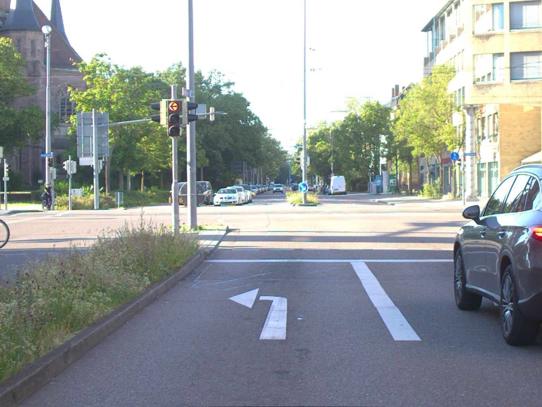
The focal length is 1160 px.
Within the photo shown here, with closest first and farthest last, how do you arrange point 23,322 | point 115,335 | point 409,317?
1. point 23,322
2. point 115,335
3. point 409,317

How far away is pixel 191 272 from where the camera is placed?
56.9 ft

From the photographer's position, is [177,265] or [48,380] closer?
[48,380]

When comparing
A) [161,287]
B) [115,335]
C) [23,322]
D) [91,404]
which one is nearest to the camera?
[91,404]

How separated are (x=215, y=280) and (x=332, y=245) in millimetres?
8169

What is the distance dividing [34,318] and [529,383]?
13.2 feet

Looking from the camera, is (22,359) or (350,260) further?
(350,260)

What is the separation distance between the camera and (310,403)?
789cm

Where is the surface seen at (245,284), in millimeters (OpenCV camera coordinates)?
(-364, 1138, 16426)

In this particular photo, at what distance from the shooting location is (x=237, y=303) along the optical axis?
1409 centimetres

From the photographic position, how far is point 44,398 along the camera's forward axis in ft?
26.3

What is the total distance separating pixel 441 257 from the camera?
2157cm

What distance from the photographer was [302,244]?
25028mm

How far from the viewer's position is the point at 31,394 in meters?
7.80

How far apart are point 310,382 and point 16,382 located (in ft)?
7.17

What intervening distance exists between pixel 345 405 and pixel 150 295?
6.19 metres

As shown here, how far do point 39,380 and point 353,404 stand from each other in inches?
86.1

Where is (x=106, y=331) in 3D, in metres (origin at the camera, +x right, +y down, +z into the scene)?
(-1.48, 1.15, 10.51)

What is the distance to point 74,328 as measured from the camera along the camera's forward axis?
10.5 metres

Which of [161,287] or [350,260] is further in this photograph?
[350,260]

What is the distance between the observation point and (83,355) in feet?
31.1

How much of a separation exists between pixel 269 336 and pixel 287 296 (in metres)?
3.84

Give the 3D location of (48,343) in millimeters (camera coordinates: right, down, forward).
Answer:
(-1754, 1095, 9161)
